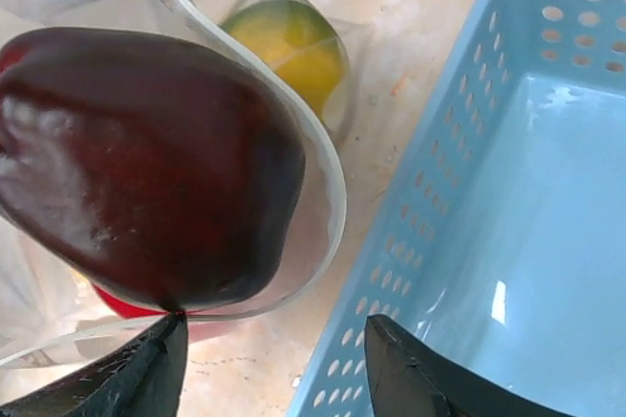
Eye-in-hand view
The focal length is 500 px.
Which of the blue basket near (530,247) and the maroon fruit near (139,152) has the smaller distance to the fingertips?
The maroon fruit

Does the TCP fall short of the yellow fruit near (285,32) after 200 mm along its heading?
No

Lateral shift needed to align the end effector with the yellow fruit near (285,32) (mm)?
2 mm right

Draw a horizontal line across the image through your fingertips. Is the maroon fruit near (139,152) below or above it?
Above

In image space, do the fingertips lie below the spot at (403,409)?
No

